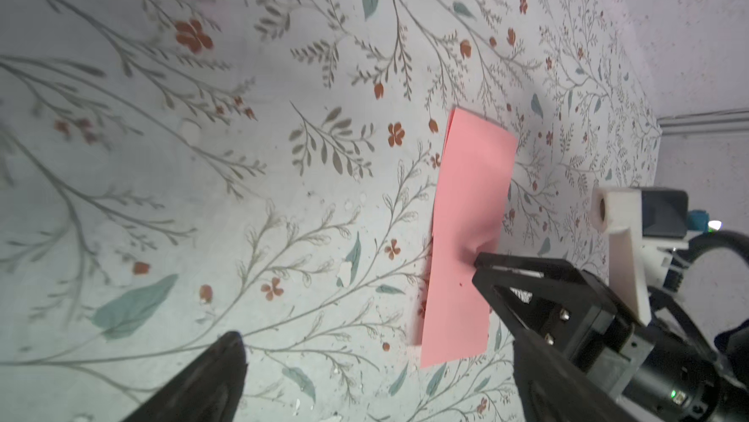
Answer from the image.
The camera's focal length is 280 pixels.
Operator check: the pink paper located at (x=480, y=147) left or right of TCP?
right
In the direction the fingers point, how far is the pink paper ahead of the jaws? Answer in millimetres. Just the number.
190
